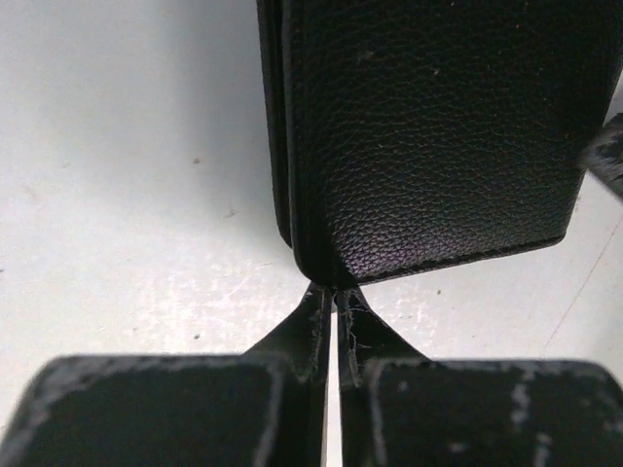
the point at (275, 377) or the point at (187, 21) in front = point at (275, 377)
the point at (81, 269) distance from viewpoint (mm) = 131
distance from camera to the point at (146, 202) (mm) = 125
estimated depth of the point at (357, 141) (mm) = 104
